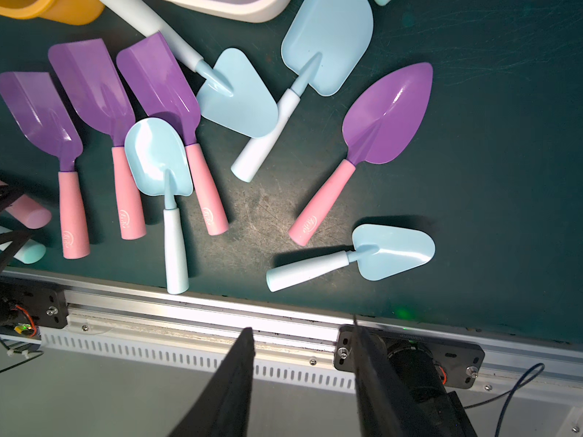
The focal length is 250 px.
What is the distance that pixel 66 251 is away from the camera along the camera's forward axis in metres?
0.31

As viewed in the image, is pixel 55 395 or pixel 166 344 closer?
pixel 166 344

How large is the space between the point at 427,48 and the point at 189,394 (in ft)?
1.84

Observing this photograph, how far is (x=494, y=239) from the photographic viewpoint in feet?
0.96

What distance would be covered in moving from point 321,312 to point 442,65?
31.1cm

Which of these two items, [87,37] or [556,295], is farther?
[556,295]

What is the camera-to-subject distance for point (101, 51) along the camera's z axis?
242 millimetres

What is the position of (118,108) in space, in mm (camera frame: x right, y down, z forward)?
(-187, -112, 267)

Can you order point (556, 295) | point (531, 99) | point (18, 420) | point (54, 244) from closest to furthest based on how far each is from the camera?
point (531, 99), point (556, 295), point (54, 244), point (18, 420)

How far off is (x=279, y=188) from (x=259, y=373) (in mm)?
278

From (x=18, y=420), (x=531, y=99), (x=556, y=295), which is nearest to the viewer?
(x=531, y=99)

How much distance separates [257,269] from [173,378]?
0.801 ft

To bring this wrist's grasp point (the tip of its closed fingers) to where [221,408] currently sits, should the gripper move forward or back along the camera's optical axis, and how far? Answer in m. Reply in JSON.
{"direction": "back", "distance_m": 0.035}

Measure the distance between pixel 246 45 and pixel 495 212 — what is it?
0.33m

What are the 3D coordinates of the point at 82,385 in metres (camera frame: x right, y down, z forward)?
(-0.352, 0.263, 0.439)

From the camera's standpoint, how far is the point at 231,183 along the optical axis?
0.977 ft

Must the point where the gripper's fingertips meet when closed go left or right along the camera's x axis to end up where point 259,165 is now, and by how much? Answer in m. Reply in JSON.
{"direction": "left", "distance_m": 0.038}

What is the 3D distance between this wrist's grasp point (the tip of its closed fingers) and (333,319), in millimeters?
273

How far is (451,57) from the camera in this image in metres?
0.23

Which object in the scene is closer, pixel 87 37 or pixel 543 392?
pixel 87 37

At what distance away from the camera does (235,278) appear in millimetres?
343

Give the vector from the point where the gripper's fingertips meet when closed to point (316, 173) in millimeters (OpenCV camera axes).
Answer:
(26, -96, 189)

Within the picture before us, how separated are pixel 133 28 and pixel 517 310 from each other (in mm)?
556

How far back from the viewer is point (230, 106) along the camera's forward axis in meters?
0.26

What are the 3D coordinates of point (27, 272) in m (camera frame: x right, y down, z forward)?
(-0.382, 0.073, 0.371)

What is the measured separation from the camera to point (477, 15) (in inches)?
8.73

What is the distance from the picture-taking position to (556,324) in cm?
32.3
